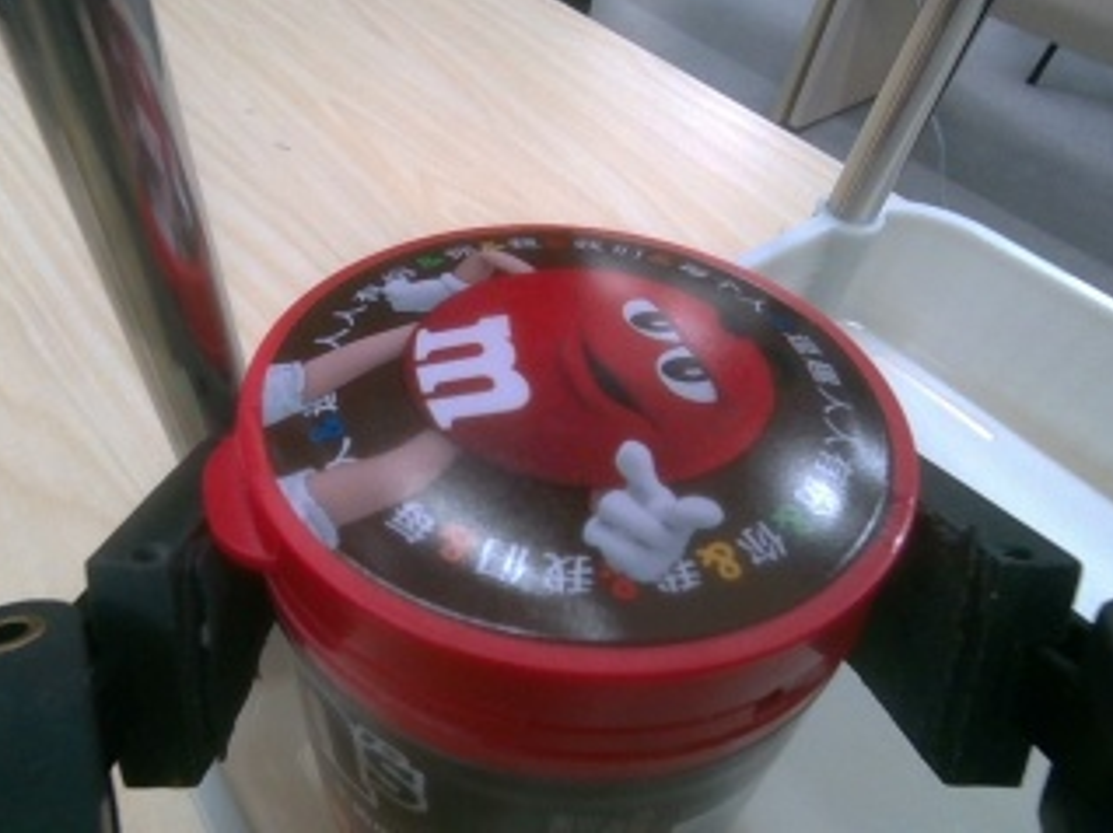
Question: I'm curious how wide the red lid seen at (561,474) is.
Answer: 0.061 m.

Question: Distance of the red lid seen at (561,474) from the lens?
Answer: 0.069 m.

